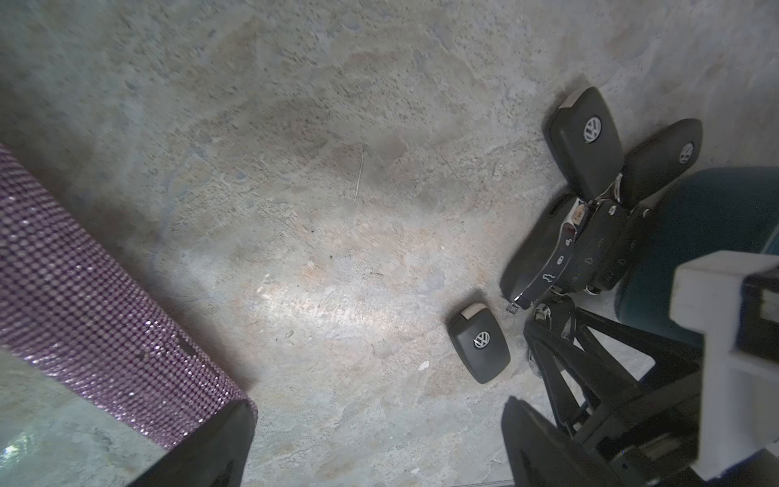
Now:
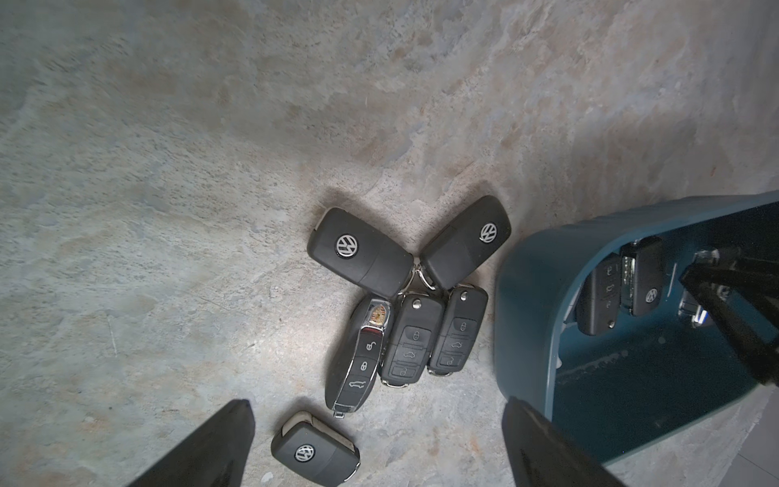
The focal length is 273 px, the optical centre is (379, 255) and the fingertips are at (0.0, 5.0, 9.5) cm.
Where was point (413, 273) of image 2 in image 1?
[615, 180]
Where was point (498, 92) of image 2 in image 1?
[723, 16]
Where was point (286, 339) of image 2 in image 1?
[488, 224]
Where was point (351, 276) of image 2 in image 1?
[577, 165]
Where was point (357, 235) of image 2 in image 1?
[603, 120]
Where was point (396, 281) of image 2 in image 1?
[603, 182]
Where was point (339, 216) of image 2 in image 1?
[595, 96]
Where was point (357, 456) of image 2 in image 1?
[507, 358]
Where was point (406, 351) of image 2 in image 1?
[588, 257]
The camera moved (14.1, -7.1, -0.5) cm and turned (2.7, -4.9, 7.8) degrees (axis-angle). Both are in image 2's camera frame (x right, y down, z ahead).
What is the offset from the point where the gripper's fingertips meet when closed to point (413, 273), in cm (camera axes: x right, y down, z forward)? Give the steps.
Same point in image 1: (615, 180)
Lens distortion: small
With the camera's turn undone = (615, 180) rotated by (-2.7, 4.9, -7.8) degrees = (642, 153)
Parallax in x = 642 - 413 = 229 px
Pixels from centre = 642 - 379 = 263 px
Depth = (focal length × move right - pixels from centre × move ahead) / parallax = (273 × 14.1 - 263 × (-0.5)) / 229 = (3849.3 - (-131.5)) / 229 = 3980.8 / 229 = 17.4 cm
Right of the camera = (x - centre x) × depth / focal length = (413 - 379) × 17.4 / 273 = 2.2 cm
Down from the camera = (y - centre y) × depth / focal length = (273 - 255) × 17.4 / 273 = 1.1 cm
Offset = (right, down, depth) - fingertips = (2.2, 1.1, 17.4) - (0.0, 5.0, 9.5) = (2.2, -3.9, 7.9) cm
Would closing now pinch that exact spot? no
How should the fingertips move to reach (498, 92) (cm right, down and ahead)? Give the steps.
Same point in image 1: (723, 16)
Lens distortion: small
With the camera's turn undone = (723, 16) rotated by (-2.7, 4.9, -7.8) degrees = (733, -36)
Parallax in x = 733 - 498 = 235 px
Pixels from centre = 733 - 379 = 354 px
Depth = (focal length × move right - pixels from centre × move ahead) / parallax = (273 × 14.1 - 354 × (-0.5)) / 235 = (3849.3 - (-177)) / 235 = 4026.3 / 235 = 17.1 cm
Right of the camera ≈ 7.5 cm
Down from the camera ≈ -9.6 cm
Offset = (right, down, depth) - fingertips = (7.5, -9.6, 17.1) - (0.0, 5.0, 9.5) = (7.5, -14.6, 7.6) cm
Would closing now pinch that exact spot? no
